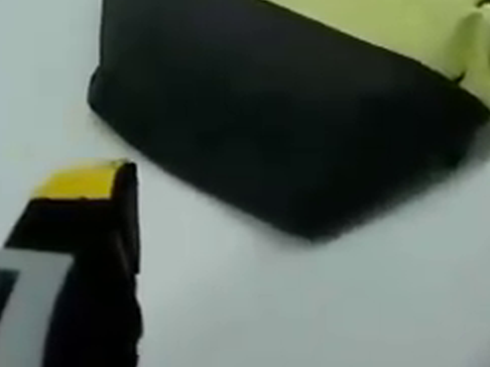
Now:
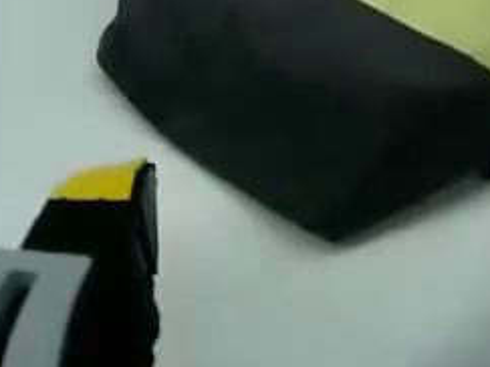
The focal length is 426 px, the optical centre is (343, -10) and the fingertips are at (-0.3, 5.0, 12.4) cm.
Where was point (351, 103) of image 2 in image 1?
[312, 115]
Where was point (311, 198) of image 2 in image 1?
[286, 202]
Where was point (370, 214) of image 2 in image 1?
[341, 211]
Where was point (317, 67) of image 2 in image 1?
[279, 87]
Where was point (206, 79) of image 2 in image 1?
[184, 109]
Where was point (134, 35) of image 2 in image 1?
[118, 78]
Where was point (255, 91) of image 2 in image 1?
[226, 115]
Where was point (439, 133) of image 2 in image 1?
[394, 133]
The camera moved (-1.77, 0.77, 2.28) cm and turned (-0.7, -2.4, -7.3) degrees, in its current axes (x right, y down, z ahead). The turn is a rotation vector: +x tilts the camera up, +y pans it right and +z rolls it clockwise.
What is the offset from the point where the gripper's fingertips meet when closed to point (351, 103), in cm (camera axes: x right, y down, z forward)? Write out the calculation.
Match in image 1: (312, 115)
Lens distortion: too large to triangulate
Estimated depth ~ 17.5 cm
Right of the camera ~ 0.4 cm
Down from the camera ~ 4.8 cm
From the fingertips = (right, down, depth) - fingertips = (0.4, 4.8, 17.5) - (-0.3, 5.0, 12.4) = (0.7, -0.2, 5.1) cm
Between the fingers? no
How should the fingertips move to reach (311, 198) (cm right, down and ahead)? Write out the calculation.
Match in image 1: (286, 202)
Lens distortion: too large to triangulate
Estimated depth ~ 15.5 cm
Right of the camera ~ -1.3 cm
Down from the camera ~ 8.3 cm
From the fingertips = (right, down, depth) - fingertips = (-1.3, 8.3, 15.5) - (-0.3, 5.0, 12.4) = (-1.0, 3.3, 3.1) cm
Between the fingers? no
